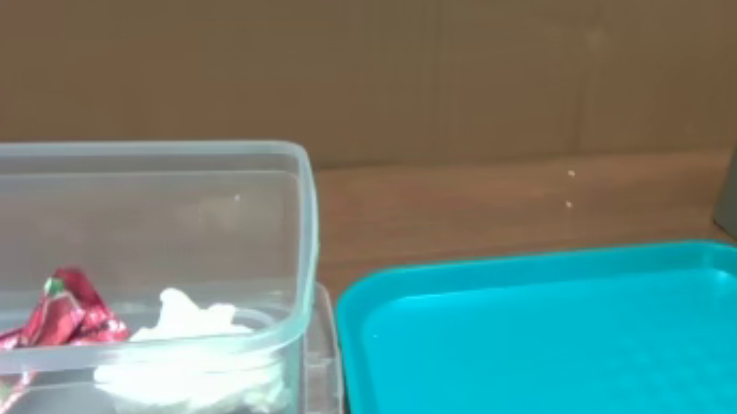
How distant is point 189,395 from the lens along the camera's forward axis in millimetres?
247

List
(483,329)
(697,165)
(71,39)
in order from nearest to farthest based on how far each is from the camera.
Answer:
(483,329) → (71,39) → (697,165)

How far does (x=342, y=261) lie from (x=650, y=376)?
221 millimetres

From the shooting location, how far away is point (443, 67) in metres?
0.610

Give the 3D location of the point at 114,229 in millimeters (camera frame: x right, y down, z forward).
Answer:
(-138, 13, 410)

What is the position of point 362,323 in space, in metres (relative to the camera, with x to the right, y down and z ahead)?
(-0.003, 0.069, 0.413)

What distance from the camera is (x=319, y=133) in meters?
0.622

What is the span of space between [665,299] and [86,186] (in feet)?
1.158

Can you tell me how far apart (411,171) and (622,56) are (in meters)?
0.225

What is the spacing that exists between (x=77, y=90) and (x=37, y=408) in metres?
0.389

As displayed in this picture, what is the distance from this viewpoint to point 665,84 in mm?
645

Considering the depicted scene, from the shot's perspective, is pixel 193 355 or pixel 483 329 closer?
pixel 193 355

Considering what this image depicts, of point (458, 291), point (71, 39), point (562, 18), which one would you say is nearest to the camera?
point (458, 291)

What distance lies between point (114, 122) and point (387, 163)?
226 millimetres

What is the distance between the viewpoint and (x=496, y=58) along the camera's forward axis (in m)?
0.613

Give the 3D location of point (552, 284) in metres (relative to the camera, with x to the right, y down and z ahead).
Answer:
(0.123, 0.052, 0.451)

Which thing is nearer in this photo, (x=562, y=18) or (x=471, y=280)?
(x=471, y=280)

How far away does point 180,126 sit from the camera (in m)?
0.605

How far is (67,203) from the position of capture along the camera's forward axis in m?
0.402

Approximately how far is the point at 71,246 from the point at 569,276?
0.303 m

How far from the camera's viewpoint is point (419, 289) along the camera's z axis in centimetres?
43.9

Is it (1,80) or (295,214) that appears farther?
(1,80)

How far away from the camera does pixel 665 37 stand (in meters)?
0.624
